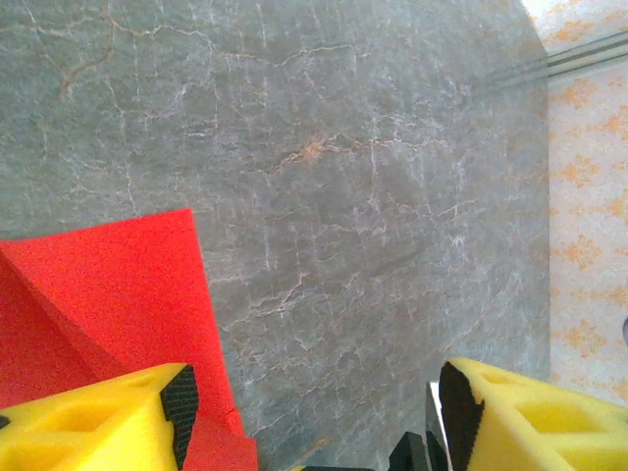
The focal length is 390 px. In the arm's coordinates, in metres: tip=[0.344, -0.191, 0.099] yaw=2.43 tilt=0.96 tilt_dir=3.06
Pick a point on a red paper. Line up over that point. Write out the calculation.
Red paper: at (108, 294)
Spot straight below the gripper: (151, 335)
Error right in the image ≈ -0.016 m
Error up in the image ≈ 0.018 m
Image right, in the arm's axes = (cos(yaw), sin(yaw)) = (cos(2.43), sin(2.43)) = (-0.757, 0.653)
Image up, in the arm's axes = (-sin(yaw), cos(yaw)) = (-0.653, -0.757)
Move = error right · image right + error up · image up = -0.016 · (-0.757, 0.653) + 0.018 · (-0.653, -0.757) = (0.000, -0.024) m
Goal = tip + move = (0.344, -0.191) + (0.000, -0.024) = (0.344, -0.215) m
Length of the move = √(0.000² + (-0.024)²) = 0.024 m
Already lined up (within 0.02 m)? 0.024 ≥ 0.02, so no
